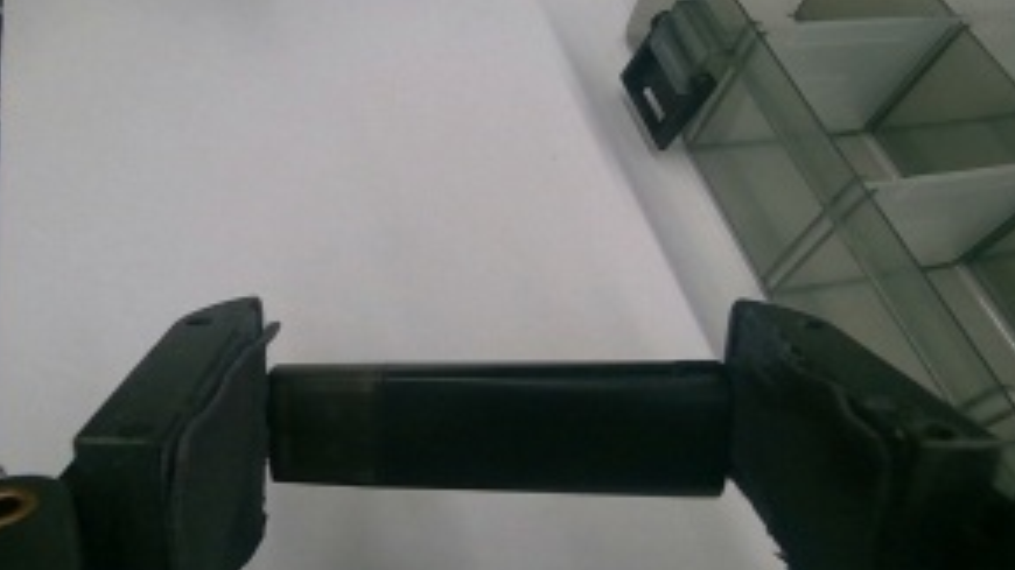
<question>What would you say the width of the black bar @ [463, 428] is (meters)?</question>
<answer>0.014 m</answer>
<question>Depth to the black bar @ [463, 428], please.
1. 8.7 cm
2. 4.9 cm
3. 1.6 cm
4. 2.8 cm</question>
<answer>1</answer>
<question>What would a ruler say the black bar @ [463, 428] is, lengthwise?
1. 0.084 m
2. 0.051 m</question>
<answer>2</answer>
